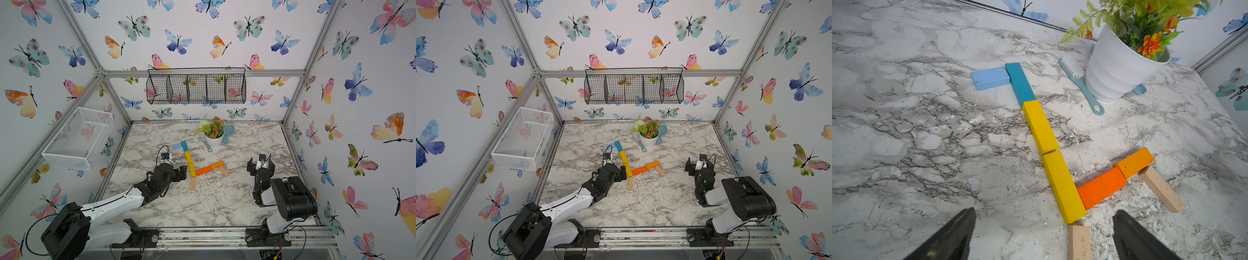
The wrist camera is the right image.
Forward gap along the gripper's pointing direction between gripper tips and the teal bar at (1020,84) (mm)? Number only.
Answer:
213
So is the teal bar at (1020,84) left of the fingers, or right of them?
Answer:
left
